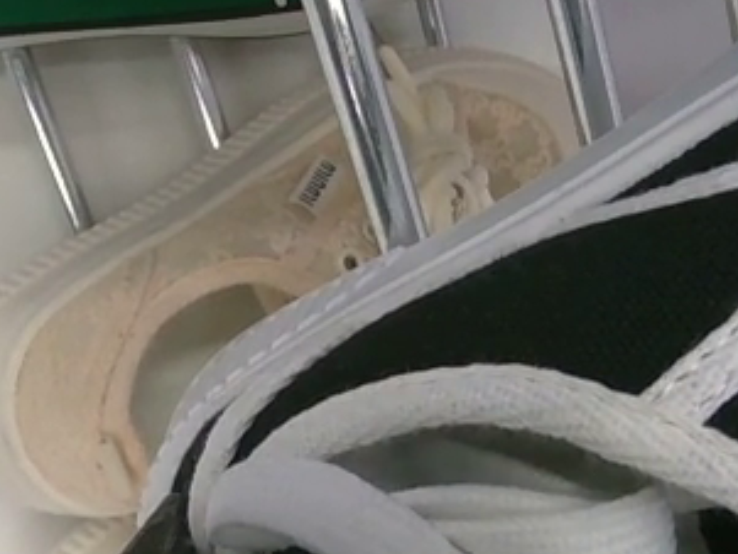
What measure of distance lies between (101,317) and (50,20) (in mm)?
86

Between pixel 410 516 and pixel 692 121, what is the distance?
2.55 inches

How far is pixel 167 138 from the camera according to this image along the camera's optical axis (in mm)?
347

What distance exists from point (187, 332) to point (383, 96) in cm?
10.0

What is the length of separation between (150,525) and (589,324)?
2.37 inches

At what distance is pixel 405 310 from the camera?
125 millimetres

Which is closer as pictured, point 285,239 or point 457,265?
point 457,265

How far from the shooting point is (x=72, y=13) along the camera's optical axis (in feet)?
0.886

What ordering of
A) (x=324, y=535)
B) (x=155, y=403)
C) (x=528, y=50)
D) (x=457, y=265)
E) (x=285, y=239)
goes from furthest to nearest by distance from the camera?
(x=528, y=50) > (x=285, y=239) > (x=155, y=403) > (x=457, y=265) > (x=324, y=535)

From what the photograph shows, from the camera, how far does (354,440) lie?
112 mm

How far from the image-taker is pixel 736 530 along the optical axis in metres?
0.119

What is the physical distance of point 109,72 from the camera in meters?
0.334

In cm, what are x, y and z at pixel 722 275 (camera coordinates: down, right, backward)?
(0.0, 4.1, -11.8)

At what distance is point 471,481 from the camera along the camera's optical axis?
115 millimetres

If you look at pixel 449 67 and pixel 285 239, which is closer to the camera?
pixel 285 239

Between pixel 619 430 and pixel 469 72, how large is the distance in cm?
24.4

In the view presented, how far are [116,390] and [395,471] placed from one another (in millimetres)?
140

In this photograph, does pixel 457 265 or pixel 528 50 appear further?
pixel 528 50

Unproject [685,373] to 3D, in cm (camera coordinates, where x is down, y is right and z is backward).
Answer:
(1.1, 3.6, -11.3)

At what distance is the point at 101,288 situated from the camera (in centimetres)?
25.9

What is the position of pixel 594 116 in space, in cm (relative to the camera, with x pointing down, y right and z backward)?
(-3.2, 4.5, -20.7)

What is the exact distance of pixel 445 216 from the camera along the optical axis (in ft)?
0.957

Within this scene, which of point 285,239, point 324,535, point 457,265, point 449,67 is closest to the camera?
point 324,535
